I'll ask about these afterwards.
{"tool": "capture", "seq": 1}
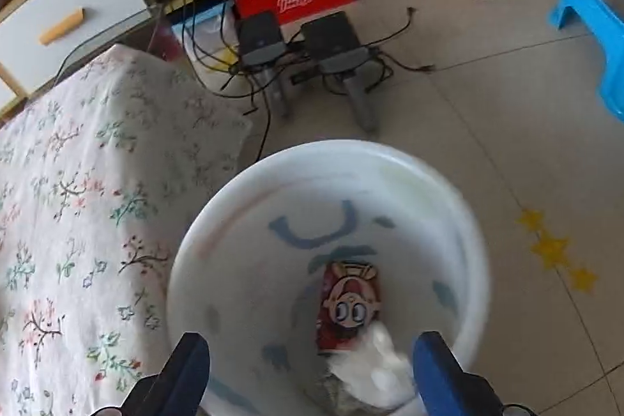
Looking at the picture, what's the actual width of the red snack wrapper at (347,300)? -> 54 mm.
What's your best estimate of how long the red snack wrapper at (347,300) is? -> 80 mm.
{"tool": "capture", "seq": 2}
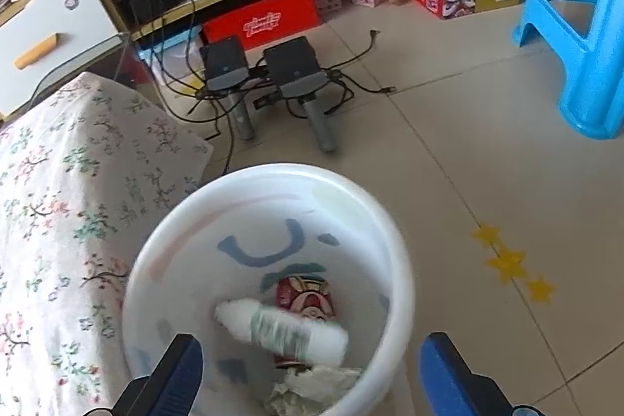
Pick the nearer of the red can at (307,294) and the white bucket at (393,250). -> The white bucket.
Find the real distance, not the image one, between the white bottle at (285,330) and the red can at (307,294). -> 74 mm.
